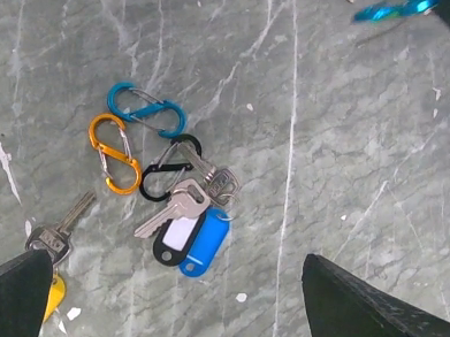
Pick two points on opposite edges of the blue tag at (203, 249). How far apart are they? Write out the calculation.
Real span ≈ 4.8 cm
Edge pixels: (190, 276), (222, 211)
Span in pixels = √((222 - 190)² + (276 - 211)²) = 72 px
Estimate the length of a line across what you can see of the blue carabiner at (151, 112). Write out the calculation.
Real span ≈ 5.2 cm
Edge pixels: (108, 92), (184, 127)
Span in pixels = √((184 - 108)² + (127 - 92)²) = 84 px
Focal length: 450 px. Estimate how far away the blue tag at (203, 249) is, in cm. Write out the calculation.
Depth = focal length · real span / span in pixels = 450 · 4.8 / 72 = 30.0 cm
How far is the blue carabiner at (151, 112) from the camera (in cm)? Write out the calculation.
Depth = focal length · real span / span in pixels = 450 · 5.2 / 84 = 27.9 cm
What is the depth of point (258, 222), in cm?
31.4
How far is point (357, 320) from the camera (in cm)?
10.6
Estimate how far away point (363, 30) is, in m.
0.335
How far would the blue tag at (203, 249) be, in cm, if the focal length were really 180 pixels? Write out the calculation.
Depth = focal length · real span / span in pixels = 180 · 4.8 / 72 = 12.0 cm
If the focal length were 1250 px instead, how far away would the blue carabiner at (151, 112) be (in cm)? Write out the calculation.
Depth = focal length · real span / span in pixels = 1250 · 5.2 / 84 = 77.4 cm
